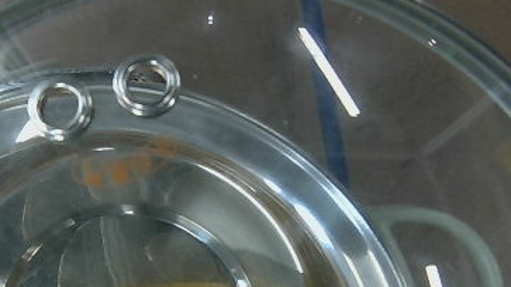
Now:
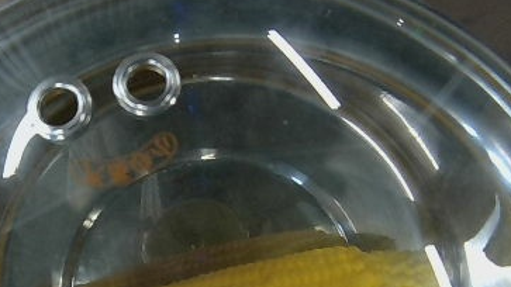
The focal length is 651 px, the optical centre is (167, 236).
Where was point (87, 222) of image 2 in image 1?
[26, 255]
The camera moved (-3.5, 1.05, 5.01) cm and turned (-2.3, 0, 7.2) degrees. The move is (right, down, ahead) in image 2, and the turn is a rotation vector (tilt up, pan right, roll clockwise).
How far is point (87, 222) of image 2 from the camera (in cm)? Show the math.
In image 1: (26, 255)
Lens distortion: small
With the camera's turn undone = (26, 255) rotated by (2.3, 0, -7.2) degrees = (28, 246)
Parallax in x = 28 − 87 = -59 px
Pixels from centre = 28 − 167 = -139 px
Depth = (focal length × move right − pixels from centre × move ahead) ÷ parallax = (651 × (-3.5) − (-139) × 5.01) ÷ (-59) = (-2278.5 − (-696.39)) ÷ (-59) = -1582.11 ÷ (-59) = 26.8 cm
